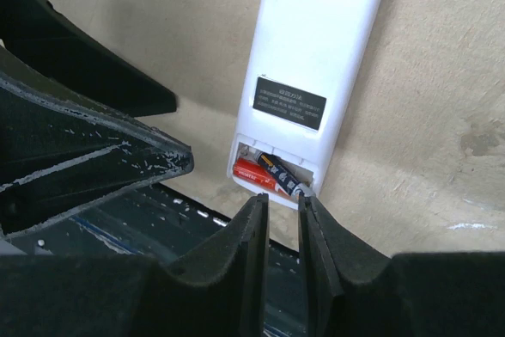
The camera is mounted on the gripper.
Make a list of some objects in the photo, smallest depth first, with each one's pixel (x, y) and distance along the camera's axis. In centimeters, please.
black battery: [273, 165]; 19.9 cm
red battery: [249, 171]; 20.8 cm

